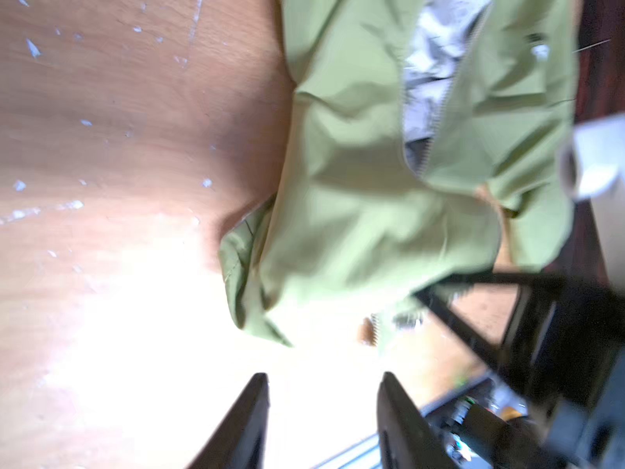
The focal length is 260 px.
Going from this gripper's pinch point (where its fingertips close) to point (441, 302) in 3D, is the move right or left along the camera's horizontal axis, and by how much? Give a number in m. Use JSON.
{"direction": "right", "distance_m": 0.076}

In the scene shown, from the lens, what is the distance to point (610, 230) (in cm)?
12.2

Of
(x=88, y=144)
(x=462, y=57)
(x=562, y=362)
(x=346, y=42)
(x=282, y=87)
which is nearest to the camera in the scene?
(x=562, y=362)

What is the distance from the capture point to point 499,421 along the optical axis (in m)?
0.380

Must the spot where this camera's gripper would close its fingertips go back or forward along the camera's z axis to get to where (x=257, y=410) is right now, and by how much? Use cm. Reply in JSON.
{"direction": "back", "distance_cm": 2.2}

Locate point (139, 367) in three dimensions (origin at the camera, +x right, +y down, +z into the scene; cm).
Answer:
(-12.6, 9.1, 19.5)

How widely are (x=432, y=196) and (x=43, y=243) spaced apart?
232 mm

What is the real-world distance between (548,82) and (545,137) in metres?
0.063

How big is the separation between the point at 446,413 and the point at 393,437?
44.8cm

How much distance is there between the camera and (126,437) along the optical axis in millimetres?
196

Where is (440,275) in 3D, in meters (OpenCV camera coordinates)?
(0.077, 0.023, 0.154)

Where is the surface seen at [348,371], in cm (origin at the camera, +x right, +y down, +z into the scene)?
(4.3, 14.9, 30.2)

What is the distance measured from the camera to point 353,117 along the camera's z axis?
0.627 ft

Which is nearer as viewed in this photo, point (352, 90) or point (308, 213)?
point (308, 213)

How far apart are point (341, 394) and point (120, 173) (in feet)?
0.954

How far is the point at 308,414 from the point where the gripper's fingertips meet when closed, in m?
0.227

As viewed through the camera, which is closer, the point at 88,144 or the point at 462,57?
the point at 88,144

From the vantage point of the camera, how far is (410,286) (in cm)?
14.9

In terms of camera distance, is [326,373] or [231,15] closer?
[231,15]

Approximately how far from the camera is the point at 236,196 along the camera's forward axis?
215 mm

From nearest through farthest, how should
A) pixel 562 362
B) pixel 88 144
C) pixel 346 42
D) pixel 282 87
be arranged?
pixel 562 362
pixel 88 144
pixel 346 42
pixel 282 87

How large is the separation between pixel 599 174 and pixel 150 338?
0.928ft

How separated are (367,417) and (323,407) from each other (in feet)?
0.261

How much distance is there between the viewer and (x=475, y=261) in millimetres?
147

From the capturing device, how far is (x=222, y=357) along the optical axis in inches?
8.87

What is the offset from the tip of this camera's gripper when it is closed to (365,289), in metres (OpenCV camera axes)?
(0.028, -0.023, 0.056)

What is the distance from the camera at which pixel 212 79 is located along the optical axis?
0.645 ft
